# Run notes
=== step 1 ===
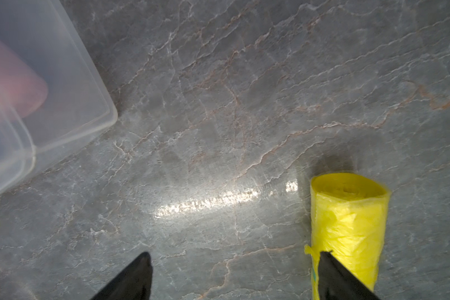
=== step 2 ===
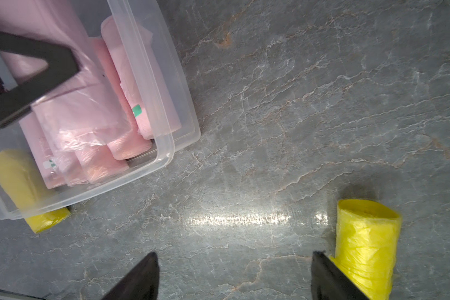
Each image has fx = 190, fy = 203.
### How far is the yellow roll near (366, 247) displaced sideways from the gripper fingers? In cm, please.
right by 11.9

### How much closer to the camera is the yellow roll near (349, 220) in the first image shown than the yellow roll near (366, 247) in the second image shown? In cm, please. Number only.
4.3

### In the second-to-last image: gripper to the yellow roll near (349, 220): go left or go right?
right

